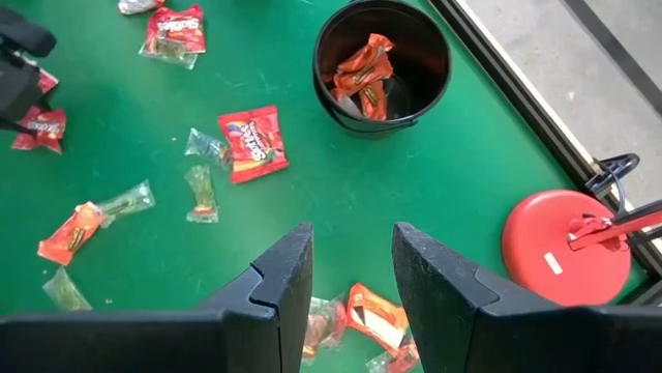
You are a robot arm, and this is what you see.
**Keeping the gripper fixed, which way in the image must the black cup seen at <419, 56> be moved to line up with it: left or right?**
left

**Moving the black cup seen at <419, 56> toward the red candy packet seen at <249, 127>: up or down, as seen in the picture?**
down

**gripper moves left: farther from the red candy packet seen at <249, 127>? Yes or no?**
No

